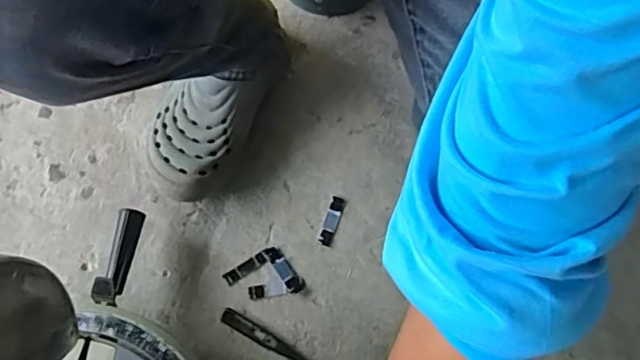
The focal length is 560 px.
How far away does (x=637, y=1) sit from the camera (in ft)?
0.627

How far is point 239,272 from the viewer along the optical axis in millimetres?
675

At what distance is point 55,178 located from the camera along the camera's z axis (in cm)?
71.2

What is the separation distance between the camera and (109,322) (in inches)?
23.05

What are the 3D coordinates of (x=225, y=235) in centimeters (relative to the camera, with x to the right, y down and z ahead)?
(-11.7, 6.9, 69.4)

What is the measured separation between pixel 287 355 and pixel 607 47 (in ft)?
1.703

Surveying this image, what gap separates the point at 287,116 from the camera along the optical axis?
2.436ft

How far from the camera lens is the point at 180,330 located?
65.1cm

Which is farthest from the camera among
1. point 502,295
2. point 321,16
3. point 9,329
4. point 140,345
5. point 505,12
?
point 321,16

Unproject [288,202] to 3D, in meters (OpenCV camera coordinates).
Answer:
(-0.040, 0.028, 0.702)

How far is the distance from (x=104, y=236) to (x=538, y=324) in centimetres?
55.6

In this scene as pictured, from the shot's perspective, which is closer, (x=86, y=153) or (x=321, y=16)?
(x=86, y=153)

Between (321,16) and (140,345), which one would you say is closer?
(140,345)

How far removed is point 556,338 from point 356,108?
51.0 centimetres

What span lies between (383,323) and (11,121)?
21.63 inches

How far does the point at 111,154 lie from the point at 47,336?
0.323m

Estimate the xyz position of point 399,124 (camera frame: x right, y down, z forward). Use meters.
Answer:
(0.106, -0.074, 0.745)

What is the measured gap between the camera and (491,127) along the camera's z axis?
24.7 cm

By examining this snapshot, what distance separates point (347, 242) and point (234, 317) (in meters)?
0.162

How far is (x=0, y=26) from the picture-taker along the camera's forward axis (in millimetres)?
287

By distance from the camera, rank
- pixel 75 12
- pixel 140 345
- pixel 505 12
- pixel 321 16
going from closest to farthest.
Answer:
pixel 505 12
pixel 75 12
pixel 140 345
pixel 321 16

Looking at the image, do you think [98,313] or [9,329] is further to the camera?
[98,313]

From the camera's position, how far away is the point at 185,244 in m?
0.688
